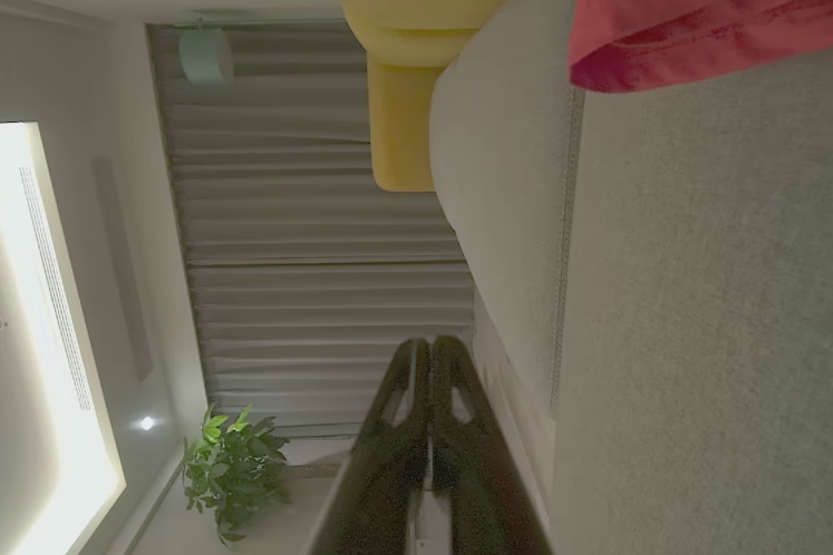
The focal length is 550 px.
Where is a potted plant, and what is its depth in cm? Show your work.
Position in the image: (233, 463)
Opposite edges: (233, 421), (237, 540)
Span in the image = sqrt((237 - 233)^2 + (540 - 421)^2) = 119 px
Physical span: about 72.7 cm
Depth = focal length * physical span / span in the image = 550 * 72.7 / 119 = 336.0 cm
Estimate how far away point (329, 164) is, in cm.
358.8
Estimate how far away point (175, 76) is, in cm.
338.9
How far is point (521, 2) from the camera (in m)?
0.676
